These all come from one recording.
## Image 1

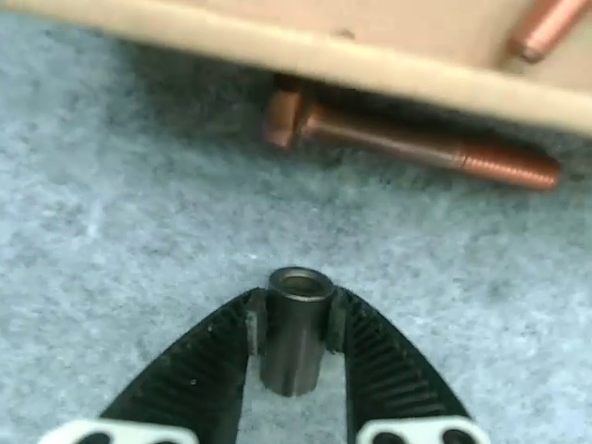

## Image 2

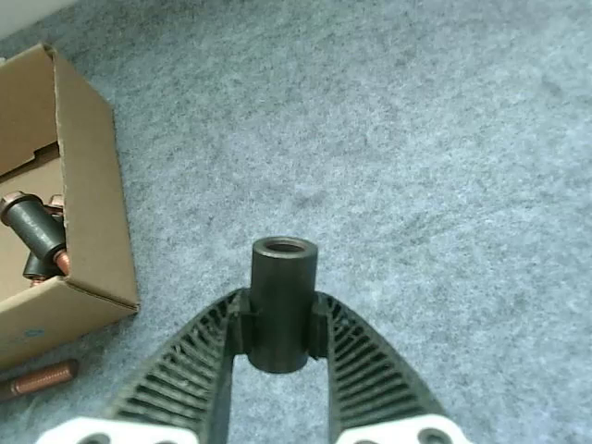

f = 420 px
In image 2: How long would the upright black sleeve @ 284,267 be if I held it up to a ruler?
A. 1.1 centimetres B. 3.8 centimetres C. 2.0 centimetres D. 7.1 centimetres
B.
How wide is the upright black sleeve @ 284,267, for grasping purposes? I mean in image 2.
1.7 centimetres
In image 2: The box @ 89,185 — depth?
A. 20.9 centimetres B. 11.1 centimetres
A.
